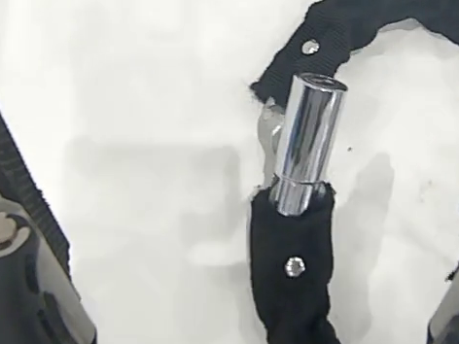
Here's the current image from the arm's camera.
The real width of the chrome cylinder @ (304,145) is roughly 18 mm.
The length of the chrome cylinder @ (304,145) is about 49 mm.
